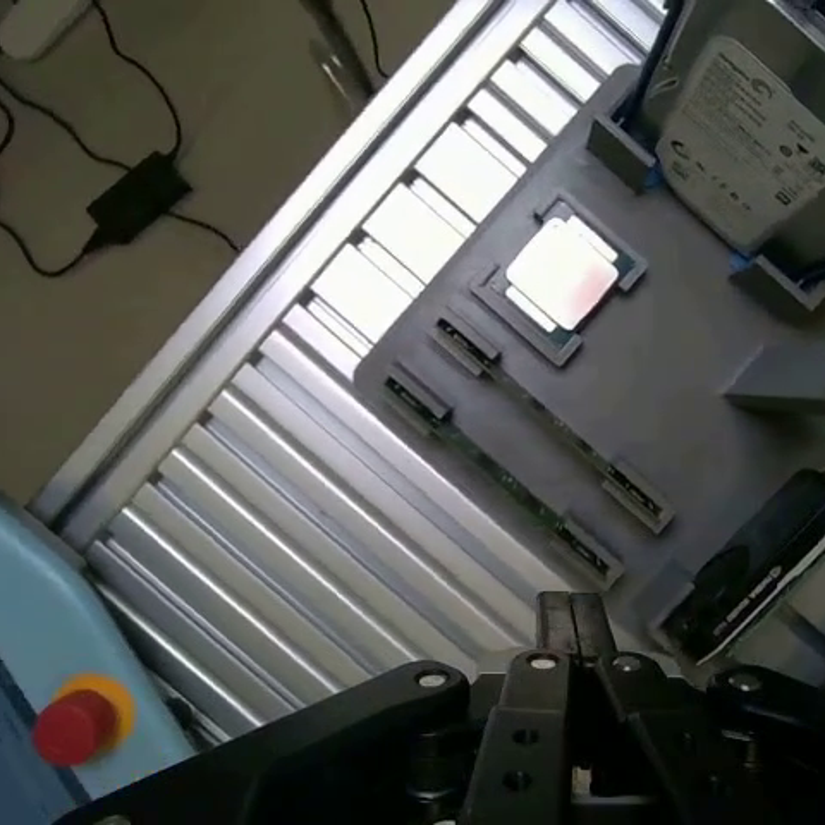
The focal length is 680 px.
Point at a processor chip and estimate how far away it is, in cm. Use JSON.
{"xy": [562, 275], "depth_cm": 31.5}
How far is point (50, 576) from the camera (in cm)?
30.3
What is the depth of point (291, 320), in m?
0.341
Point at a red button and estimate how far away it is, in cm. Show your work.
Position in the image: (71, 721)
Opposite edges: (53, 702), (96, 753)
Span in the image = √((96 - 53)² + (753 - 702)²) = 67 px
Real span ≈ 2.9 cm
Distance from the camera = focal length · real span / span in the image = 680 · 2.9 / 67 = 29.4 cm
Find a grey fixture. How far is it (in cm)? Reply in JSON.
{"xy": [707, 329], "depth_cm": 32.8}
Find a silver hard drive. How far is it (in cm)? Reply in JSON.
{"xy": [776, 148], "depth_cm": 23.3}
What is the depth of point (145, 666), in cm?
34.8
